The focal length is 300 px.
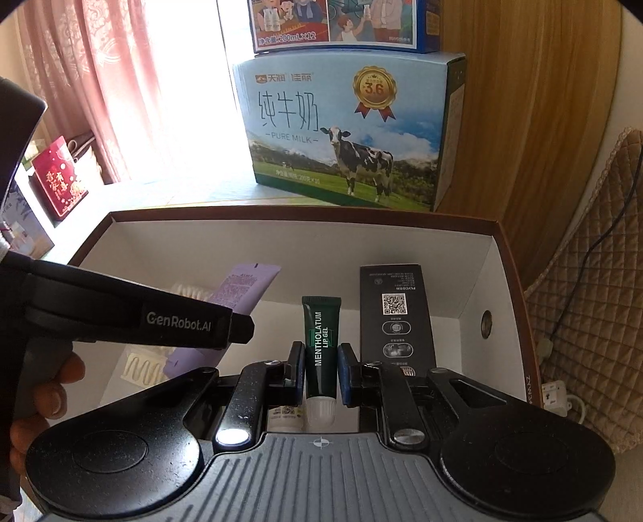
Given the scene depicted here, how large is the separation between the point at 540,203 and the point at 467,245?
494 millimetres

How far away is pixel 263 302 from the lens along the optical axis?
0.301 metres

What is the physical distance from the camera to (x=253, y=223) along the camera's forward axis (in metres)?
0.220

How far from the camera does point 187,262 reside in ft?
0.902

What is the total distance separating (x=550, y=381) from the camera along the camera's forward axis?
457mm

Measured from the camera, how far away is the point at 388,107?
10.39 inches

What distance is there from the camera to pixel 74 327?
2.57 inches

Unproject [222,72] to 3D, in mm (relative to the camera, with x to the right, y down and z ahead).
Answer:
(-496, -1046, 1206)

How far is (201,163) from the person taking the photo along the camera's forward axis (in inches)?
57.63

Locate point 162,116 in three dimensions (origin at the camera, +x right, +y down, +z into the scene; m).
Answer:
(-0.772, -0.793, 1.171)

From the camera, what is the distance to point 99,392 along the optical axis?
0.233 meters

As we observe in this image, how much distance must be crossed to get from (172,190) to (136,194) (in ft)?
0.330

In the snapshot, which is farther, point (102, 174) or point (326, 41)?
point (102, 174)

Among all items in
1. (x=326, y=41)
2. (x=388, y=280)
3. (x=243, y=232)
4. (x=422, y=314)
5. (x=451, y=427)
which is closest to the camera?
(x=451, y=427)

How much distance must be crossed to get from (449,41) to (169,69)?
1.289 meters

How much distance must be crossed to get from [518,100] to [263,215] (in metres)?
0.474

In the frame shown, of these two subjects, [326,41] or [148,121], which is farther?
[148,121]
